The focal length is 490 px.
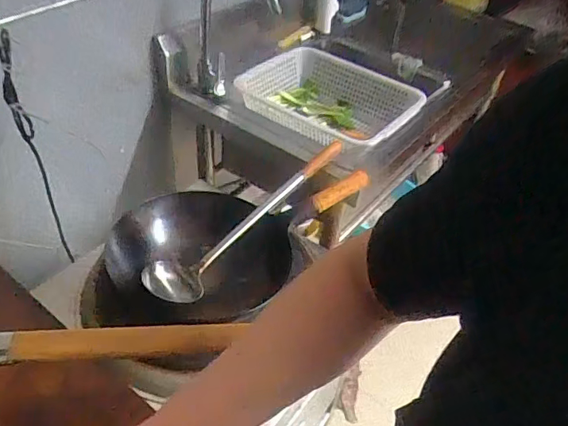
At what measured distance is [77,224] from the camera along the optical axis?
1.180 meters

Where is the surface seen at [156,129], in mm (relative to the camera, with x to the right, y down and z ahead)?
(-288, -190, 1110)

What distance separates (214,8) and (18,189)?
22.74 inches

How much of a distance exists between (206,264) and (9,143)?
1.463 feet

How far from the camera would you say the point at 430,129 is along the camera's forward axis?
1.201m

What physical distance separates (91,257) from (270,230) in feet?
1.158

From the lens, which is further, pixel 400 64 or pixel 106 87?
pixel 400 64

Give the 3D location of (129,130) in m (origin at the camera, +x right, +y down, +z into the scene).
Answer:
(-0.387, -0.205, 1.223)

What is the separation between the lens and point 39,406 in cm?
56.3

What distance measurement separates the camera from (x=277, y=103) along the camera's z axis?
1270 mm

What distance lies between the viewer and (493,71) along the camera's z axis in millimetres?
1444

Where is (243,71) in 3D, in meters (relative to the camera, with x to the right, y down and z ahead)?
(-0.100, -0.347, 1.204)

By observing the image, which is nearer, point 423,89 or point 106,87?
point 106,87

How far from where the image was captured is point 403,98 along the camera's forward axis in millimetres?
1272

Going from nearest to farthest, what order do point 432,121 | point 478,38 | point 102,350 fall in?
point 102,350 → point 432,121 → point 478,38

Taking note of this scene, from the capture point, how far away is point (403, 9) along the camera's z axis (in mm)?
1634

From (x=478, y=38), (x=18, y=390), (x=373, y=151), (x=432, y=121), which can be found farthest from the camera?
(x=478, y=38)

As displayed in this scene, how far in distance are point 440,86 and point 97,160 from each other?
0.863 metres

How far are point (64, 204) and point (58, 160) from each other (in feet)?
0.462

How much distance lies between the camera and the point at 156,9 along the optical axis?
1.024 meters

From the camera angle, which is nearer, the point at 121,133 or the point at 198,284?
the point at 198,284

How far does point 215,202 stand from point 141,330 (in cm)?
42.9

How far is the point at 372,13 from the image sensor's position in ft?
5.106
